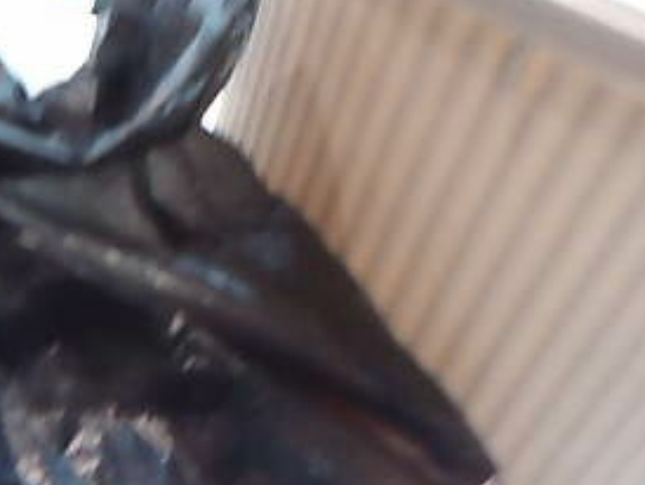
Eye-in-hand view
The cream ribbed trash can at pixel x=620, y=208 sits 9.8 inches from the camera.
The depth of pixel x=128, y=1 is 9.3 inches.
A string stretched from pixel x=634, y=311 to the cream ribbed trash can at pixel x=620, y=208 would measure 1.2 inches.
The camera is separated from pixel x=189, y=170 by 10.2 inches.
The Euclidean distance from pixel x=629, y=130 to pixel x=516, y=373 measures 3.2 inches.
